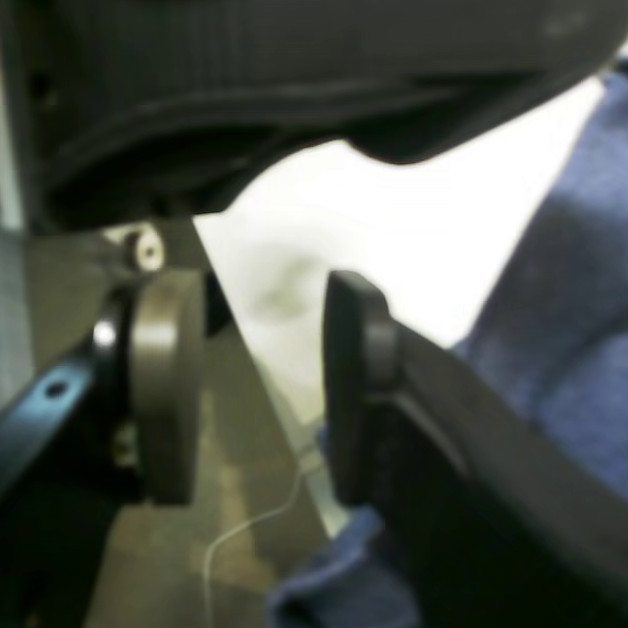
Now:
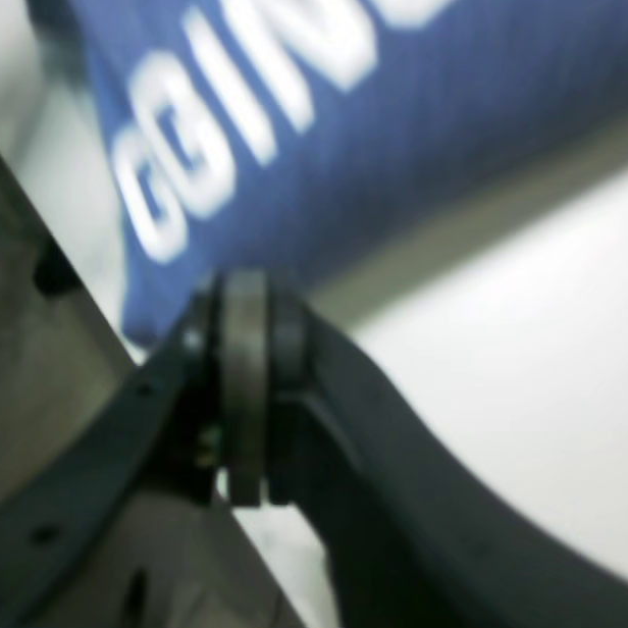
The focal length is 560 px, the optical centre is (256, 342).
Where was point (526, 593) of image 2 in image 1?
on the gripper
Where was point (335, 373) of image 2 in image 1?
on the gripper
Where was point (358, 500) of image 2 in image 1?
on the gripper
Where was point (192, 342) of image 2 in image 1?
on the gripper
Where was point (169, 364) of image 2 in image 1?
on the gripper
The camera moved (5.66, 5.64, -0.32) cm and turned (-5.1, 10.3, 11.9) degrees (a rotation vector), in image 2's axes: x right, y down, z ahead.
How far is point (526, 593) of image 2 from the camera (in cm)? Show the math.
Match in image 1: it moves with the camera, so can't triangulate
Estimated depth ≈ 5.1 cm
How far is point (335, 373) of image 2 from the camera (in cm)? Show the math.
Match in image 1: it moves with the camera, so can't triangulate
Estimated depth ≈ 8.5 cm
